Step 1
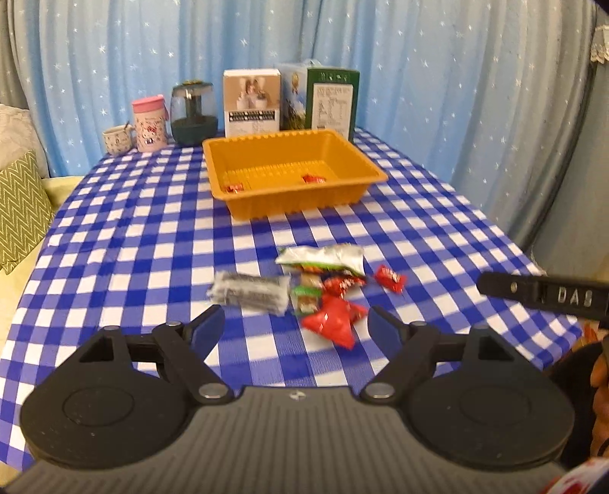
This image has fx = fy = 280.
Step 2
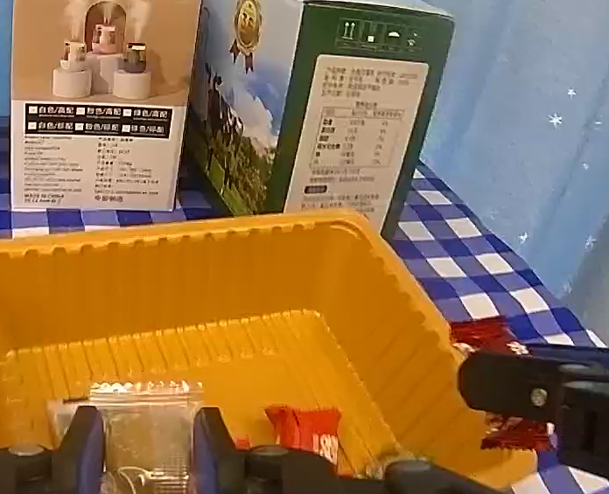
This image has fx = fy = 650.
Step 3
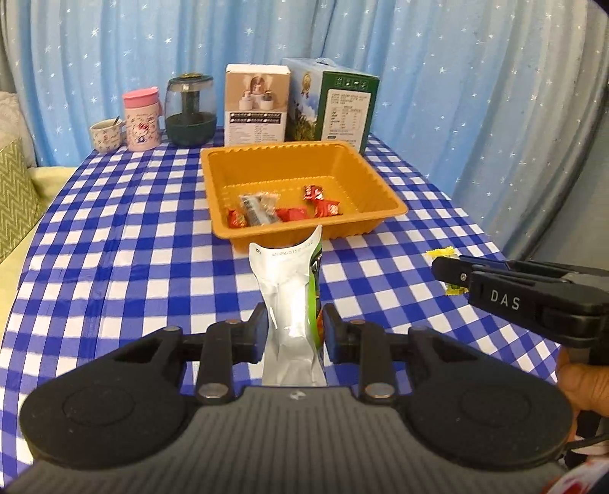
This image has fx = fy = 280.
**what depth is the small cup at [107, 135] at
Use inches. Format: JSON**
{"value_in": 20.7}

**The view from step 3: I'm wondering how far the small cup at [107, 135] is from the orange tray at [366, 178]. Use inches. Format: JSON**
{"value_in": 23.1}

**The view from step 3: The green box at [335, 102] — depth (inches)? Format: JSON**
{"value_in": 19.7}

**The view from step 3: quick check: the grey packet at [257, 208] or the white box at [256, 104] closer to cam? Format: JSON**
{"value": "grey packet"}

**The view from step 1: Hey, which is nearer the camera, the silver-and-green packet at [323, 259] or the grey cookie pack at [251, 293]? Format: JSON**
{"value": "grey cookie pack"}

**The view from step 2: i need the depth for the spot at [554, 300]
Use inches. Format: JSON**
{"value_in": 21.6}

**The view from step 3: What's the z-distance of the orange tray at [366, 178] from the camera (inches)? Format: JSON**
{"value_in": 18.1}

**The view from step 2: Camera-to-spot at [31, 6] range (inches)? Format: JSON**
{"value_in": 15.7}

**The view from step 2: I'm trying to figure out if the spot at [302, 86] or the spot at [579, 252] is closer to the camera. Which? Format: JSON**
{"value": "spot at [302, 86]"}

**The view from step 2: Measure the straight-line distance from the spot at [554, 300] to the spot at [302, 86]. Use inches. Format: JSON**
{"value_in": 11.8}

